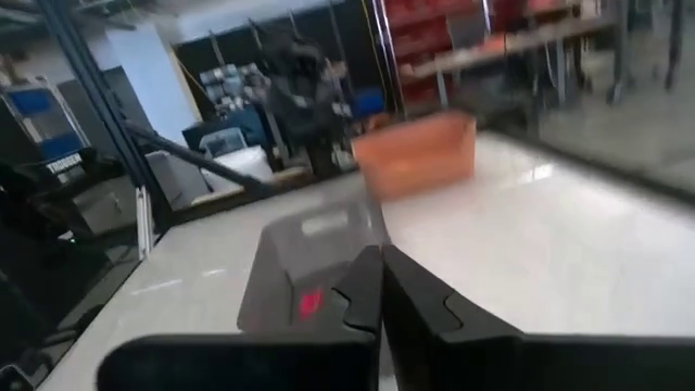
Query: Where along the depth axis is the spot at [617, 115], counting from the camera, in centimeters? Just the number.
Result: 287.3
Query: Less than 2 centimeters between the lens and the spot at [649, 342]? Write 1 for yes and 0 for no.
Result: 0
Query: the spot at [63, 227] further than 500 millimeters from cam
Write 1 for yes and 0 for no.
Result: 1
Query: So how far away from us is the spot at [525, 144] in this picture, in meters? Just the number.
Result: 0.651
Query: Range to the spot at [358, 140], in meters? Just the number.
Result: 0.684
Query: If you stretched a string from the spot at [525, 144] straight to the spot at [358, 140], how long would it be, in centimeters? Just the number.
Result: 30.9
